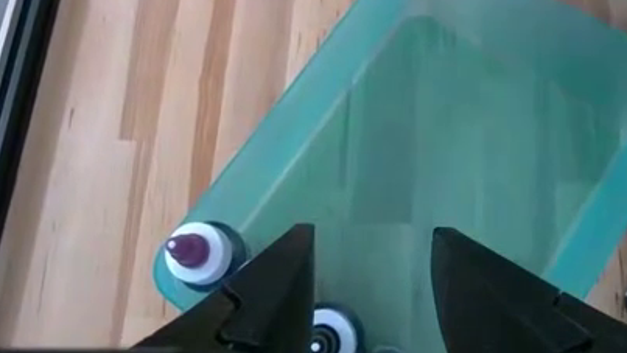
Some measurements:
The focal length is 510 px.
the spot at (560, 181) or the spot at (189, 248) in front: the spot at (189, 248)
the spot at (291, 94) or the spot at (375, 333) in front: the spot at (375, 333)
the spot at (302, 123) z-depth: 0.346 m
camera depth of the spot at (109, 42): 0.385 m
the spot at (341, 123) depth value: 0.343 m
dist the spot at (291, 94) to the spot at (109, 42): 0.150 m
